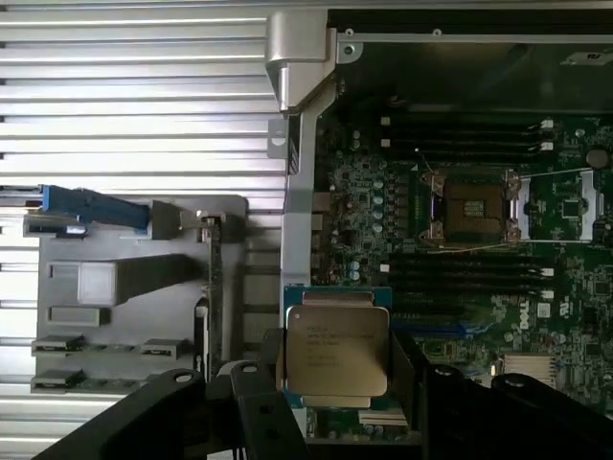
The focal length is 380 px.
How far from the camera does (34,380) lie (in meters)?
0.37

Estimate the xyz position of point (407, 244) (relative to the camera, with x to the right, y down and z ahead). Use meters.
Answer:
(0.098, 0.010, 0.363)

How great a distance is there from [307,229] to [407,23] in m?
0.13

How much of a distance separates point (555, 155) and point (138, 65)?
0.43m

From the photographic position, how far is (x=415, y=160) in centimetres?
36.3

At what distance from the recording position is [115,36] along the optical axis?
0.40 m

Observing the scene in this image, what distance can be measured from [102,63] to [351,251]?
332 mm

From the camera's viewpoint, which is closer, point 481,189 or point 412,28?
point 412,28

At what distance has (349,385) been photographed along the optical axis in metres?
0.14

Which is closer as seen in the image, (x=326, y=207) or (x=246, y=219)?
(x=326, y=207)

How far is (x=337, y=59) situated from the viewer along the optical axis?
22.0 cm

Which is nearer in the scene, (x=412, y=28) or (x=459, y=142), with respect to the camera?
(x=412, y=28)

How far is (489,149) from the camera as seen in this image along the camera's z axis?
359mm

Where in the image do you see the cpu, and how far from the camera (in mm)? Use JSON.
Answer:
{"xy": [338, 351], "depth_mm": 139}

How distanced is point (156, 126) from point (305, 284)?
0.917ft

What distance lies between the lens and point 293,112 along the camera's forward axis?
231mm

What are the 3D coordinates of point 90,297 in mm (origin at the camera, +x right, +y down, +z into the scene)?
(-143, 42, 249)

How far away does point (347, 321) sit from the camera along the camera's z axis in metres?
0.14
